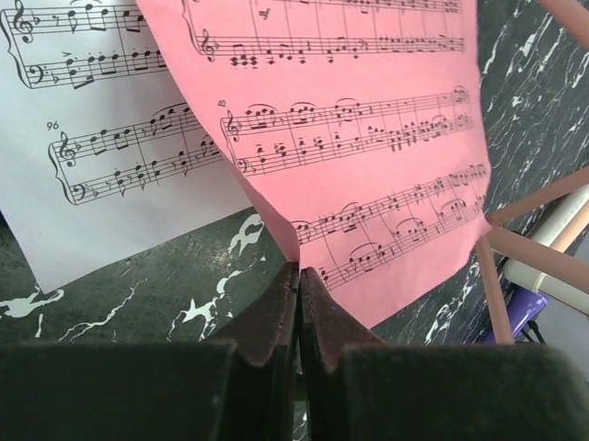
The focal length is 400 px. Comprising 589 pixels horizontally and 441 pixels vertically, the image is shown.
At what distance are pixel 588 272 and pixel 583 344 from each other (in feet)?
2.30

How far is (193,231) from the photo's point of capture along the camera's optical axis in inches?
7.68

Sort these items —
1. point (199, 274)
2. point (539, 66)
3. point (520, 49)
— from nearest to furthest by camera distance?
point (199, 274), point (520, 49), point (539, 66)

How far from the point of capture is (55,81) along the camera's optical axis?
132mm

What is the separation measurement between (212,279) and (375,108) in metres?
0.13

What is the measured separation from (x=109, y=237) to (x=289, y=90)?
0.10m

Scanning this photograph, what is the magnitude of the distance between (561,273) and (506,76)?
16.9 centimetres

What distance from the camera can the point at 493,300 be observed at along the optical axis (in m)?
0.27

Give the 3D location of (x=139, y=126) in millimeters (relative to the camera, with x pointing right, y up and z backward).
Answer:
(-60, 36, -154)

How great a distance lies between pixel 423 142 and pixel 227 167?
0.434 feet

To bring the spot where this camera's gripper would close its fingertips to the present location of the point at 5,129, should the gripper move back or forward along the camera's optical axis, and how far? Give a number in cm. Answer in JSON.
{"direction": "back", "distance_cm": 2.2}

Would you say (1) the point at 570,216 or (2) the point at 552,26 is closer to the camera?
(2) the point at 552,26

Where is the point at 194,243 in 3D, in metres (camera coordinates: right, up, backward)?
(-0.049, -0.011, -0.198)

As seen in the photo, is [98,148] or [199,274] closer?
[98,148]

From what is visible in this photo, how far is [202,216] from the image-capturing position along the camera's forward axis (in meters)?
0.19

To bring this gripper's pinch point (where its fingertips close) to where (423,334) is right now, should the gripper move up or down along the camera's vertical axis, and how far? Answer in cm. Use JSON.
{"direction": "down", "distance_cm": 11.2}

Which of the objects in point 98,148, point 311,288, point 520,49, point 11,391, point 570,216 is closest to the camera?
point 11,391

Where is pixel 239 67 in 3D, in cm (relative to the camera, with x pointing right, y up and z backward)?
(-2.3, 6.4, -16.7)

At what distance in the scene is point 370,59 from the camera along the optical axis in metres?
0.21

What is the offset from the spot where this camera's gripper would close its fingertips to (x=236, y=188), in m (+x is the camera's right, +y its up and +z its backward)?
(-0.030, 0.035, -0.045)

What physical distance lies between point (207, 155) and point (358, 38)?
0.10m

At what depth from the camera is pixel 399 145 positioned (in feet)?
0.78

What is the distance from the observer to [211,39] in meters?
0.16

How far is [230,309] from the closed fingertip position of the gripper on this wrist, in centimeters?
9.8

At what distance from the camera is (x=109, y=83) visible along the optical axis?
0.468ft

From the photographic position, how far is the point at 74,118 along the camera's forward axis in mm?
139

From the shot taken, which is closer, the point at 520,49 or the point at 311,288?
the point at 311,288
